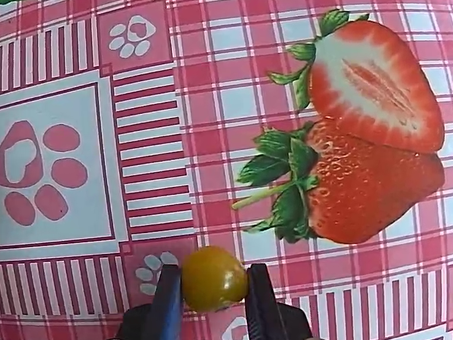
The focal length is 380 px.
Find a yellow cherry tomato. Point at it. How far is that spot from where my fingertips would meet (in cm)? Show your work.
Where the fingertips would meet: at (214, 285), depth ≈ 12.9 cm
Yellow cherry tomato: at (212, 276), depth ≈ 10.9 cm
Ahead = object depth - fingertip depth = 10.9 - 12.9 = -2.0 cm
Right of the fingertips ≈ -0.1 cm
Down from the fingertips ≈ -0.8 cm
Distance = √(ahead² + right² + down²) = √((-2.0)² + (-0.1)² + (-0.8)²) = 2.2 cm
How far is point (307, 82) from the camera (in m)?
0.134
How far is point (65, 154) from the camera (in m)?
0.143
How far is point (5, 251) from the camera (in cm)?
14.5
